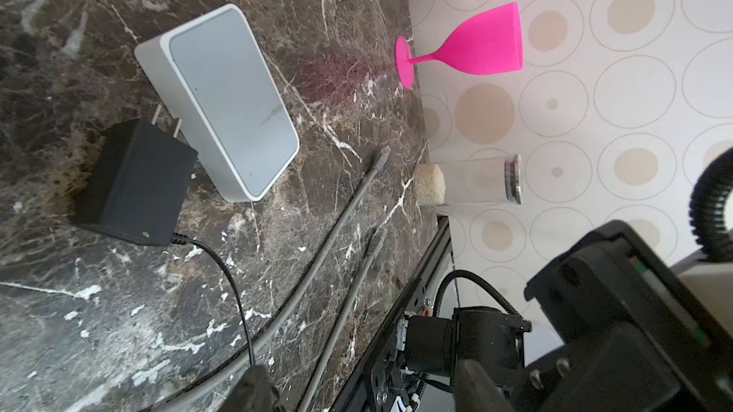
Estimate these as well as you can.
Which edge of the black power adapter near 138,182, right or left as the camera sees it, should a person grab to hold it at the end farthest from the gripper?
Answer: left
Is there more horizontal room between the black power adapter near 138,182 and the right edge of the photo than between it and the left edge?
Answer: yes
